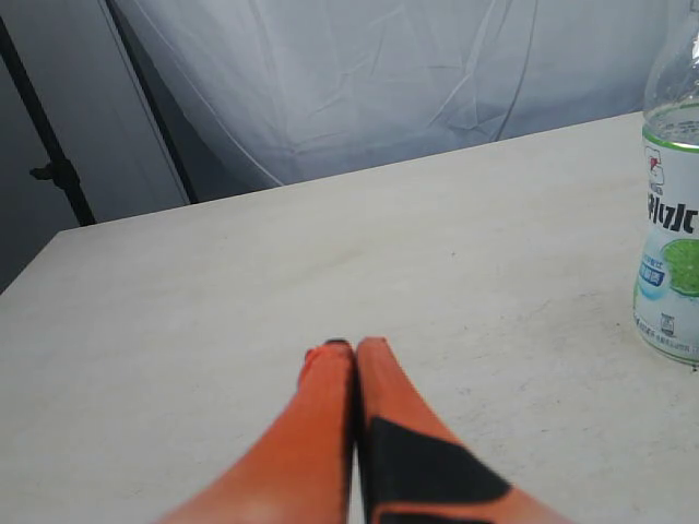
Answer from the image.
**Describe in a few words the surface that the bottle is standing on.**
A pale, light-coloured tabletop

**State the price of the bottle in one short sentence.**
I can't tell the bottle's price from the photo.

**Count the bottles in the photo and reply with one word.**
One

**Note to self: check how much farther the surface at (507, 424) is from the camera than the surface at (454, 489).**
268 mm

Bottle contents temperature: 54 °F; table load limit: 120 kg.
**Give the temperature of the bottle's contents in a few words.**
54 °F

